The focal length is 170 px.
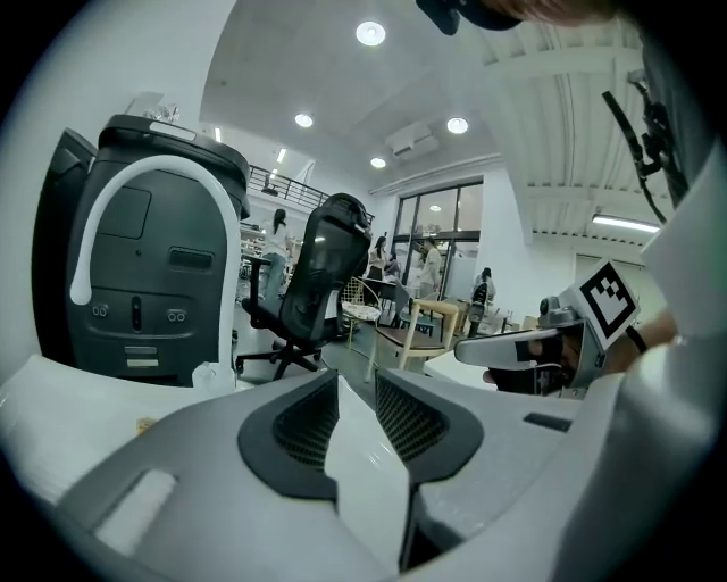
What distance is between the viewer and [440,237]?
5.044 meters

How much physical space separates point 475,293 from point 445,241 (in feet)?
7.888

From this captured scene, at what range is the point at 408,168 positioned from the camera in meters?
5.249

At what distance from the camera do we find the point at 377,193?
246.54 inches

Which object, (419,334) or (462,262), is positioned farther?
(462,262)

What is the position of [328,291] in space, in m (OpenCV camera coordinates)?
(-0.167, 0.014, 0.864)

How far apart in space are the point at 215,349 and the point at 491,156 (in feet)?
19.934

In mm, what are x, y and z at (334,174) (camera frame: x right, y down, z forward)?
(-944, -3990, 5297)

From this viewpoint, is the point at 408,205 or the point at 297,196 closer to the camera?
the point at 297,196

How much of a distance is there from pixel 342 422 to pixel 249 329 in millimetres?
1691

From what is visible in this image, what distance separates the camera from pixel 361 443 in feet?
0.725

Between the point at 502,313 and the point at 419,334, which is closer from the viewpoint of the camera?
the point at 419,334

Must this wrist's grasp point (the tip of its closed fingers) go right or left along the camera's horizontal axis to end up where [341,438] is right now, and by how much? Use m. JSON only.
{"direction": "left", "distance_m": 0.041}

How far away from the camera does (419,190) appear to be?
5.402 meters

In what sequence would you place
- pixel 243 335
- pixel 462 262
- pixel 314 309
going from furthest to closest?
pixel 462 262 → pixel 243 335 → pixel 314 309

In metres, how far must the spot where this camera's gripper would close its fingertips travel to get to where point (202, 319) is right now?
0.208

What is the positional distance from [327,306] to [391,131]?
560.3 cm

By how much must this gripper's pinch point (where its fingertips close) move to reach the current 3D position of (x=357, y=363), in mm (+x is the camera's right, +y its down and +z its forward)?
(-47, 613, 1351)

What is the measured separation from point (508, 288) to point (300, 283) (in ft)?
14.821

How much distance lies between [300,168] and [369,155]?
235.8 cm

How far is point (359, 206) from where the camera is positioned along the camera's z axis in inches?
33.02

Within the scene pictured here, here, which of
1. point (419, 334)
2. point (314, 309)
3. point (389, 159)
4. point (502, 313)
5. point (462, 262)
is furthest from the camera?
point (389, 159)

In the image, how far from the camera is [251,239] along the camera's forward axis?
4.564 meters

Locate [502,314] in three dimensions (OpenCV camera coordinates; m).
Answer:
(3.185, 0.577, 3.220)

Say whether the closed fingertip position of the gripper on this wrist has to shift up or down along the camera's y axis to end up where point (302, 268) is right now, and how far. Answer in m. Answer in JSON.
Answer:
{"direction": "up", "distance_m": 0.144}

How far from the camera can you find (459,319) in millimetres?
3747

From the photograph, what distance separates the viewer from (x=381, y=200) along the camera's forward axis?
6.446m
